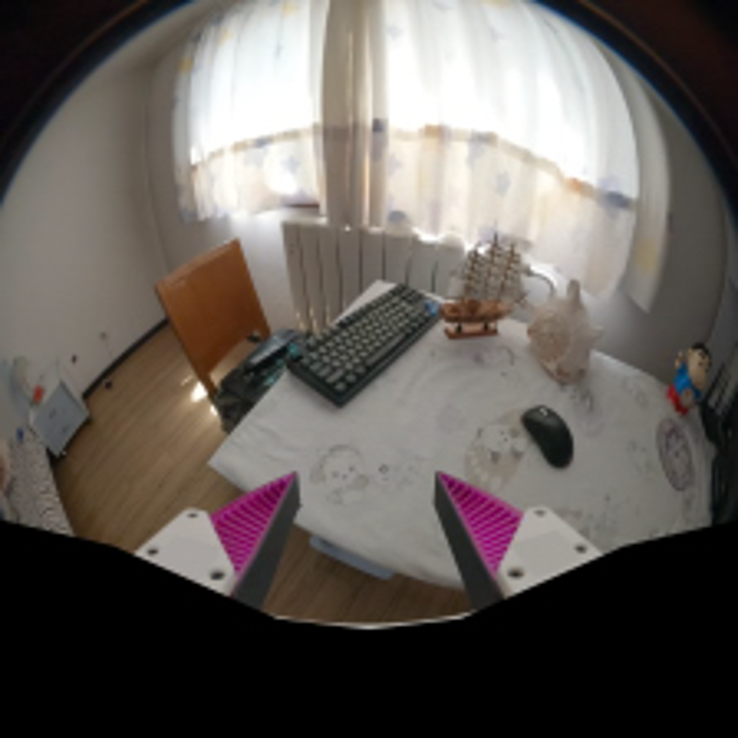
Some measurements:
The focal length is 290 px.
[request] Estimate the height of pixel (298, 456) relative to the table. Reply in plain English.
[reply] It's 0mm up.
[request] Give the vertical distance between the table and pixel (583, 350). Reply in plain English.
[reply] Its height is 79mm.
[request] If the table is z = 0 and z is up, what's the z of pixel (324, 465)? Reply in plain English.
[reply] Its height is 0mm.
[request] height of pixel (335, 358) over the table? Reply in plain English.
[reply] Its height is 35mm.
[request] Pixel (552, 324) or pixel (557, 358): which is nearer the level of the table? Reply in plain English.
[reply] Pixel (557, 358) is lower.
